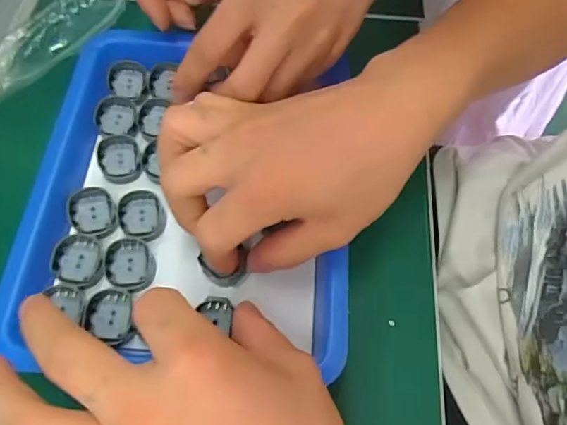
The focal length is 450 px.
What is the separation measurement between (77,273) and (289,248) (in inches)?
4.68

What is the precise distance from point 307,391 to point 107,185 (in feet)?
0.581

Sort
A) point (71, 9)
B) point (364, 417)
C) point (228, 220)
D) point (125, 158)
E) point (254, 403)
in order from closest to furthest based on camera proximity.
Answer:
point (254, 403)
point (228, 220)
point (364, 417)
point (125, 158)
point (71, 9)

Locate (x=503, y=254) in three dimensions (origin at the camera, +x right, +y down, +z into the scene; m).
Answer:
(0.156, 0.030, 0.322)

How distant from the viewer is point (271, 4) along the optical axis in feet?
0.721

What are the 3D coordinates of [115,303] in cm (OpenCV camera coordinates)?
(-8.9, 4.8, 24.1)

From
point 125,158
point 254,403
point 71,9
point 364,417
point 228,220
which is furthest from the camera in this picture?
point 71,9

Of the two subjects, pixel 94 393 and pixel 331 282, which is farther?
pixel 331 282

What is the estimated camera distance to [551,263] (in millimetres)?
303

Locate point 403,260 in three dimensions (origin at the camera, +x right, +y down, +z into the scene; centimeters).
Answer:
(6.7, 2.7, 25.6)

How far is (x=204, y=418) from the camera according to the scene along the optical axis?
0.474 feet

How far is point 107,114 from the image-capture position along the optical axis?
29.0 cm

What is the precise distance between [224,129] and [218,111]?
1.6cm

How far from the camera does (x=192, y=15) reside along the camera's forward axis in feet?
0.959

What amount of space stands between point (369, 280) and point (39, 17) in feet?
0.963

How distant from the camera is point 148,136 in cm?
28.9

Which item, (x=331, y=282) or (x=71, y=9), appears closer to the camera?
(x=331, y=282)

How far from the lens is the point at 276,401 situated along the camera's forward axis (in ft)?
0.512

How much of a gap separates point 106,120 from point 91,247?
3.38 inches

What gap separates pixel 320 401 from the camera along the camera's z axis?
0.171 metres

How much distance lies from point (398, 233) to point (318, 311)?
2.50 inches

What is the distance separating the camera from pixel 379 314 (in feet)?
0.820

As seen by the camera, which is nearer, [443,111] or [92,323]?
[443,111]
